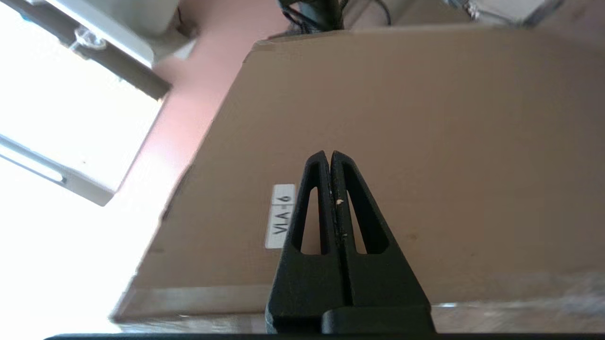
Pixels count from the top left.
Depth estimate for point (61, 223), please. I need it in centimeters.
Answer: 175 centimeters
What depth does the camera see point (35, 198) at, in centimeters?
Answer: 166 centimeters
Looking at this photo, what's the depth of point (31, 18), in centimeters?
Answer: 116 centimeters
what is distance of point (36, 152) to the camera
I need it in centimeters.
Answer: 155 centimeters
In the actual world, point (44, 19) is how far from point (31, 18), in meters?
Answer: 0.04 meters
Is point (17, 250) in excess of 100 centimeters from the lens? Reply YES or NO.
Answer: YES
